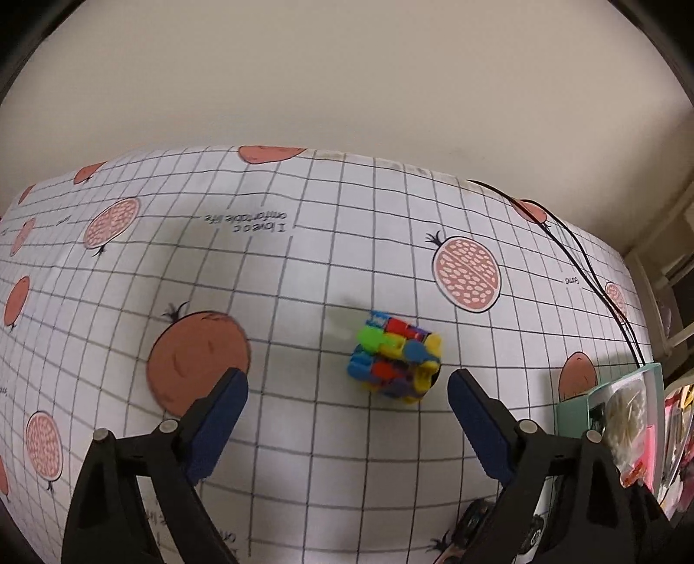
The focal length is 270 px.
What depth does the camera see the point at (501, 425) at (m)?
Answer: around 0.067 metres
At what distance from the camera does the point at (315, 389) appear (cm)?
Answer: around 13.7 centimetres
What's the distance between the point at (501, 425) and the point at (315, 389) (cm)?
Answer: around 9.7 centimetres
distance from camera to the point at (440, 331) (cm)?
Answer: around 16.2 centimetres
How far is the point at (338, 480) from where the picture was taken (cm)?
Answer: around 11.6 centimetres
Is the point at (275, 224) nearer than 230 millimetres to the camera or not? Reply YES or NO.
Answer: YES
